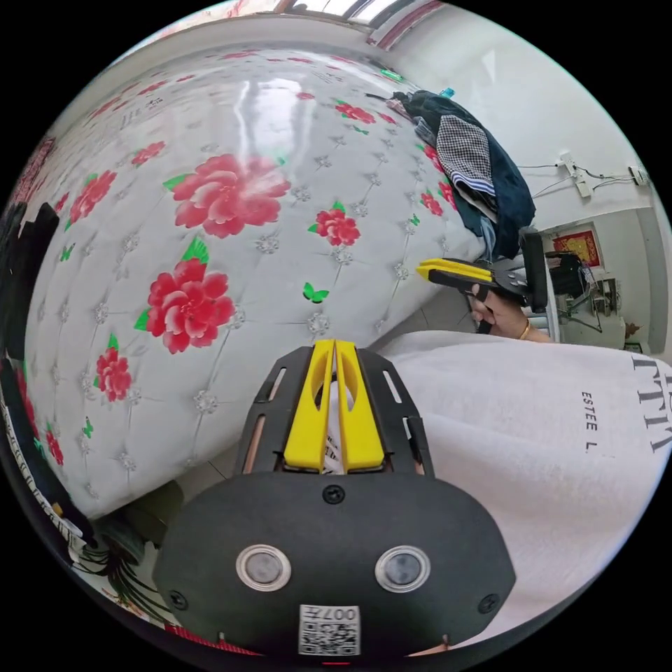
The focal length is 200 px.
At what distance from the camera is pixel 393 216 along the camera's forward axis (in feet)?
1.25

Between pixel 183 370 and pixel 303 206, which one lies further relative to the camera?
pixel 303 206

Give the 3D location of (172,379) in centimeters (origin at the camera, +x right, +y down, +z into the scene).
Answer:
(-23.8, 5.4, 21.7)

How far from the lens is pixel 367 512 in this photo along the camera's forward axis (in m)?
0.04

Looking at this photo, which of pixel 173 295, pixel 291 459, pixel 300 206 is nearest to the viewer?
pixel 291 459

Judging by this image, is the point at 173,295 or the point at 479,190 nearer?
the point at 173,295

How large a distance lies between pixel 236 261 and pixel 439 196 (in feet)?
2.04

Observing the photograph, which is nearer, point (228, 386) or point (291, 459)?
point (291, 459)

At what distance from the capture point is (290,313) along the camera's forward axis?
0.29 metres

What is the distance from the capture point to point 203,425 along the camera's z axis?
22.9 cm

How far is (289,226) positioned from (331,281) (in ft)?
0.40

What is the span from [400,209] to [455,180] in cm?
37.5

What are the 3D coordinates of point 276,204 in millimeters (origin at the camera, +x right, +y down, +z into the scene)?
(-110, -238, 284)

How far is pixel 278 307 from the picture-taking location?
0.920 feet

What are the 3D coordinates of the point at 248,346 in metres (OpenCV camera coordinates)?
(-0.130, 0.007, 0.261)

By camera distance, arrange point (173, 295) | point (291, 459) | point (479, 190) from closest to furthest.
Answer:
point (291, 459) < point (173, 295) < point (479, 190)

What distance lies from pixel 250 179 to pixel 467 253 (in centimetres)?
60.3

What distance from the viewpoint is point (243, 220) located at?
10.38 inches

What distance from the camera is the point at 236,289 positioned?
260mm

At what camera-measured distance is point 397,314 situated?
37.9cm

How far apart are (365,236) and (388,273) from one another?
85 mm

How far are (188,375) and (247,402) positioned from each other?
94mm

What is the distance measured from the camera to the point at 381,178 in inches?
15.04
